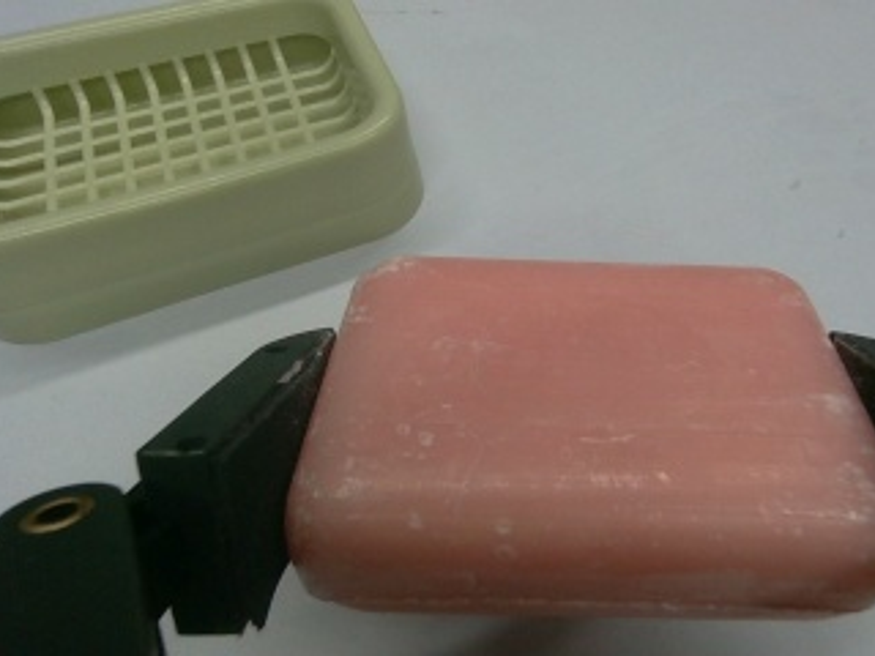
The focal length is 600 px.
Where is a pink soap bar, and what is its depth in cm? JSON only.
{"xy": [594, 449], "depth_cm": 7.1}
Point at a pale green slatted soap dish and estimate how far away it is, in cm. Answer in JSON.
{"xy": [176, 140], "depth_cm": 16.9}
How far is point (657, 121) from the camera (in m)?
0.204
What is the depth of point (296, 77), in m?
0.187
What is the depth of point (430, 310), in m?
0.087
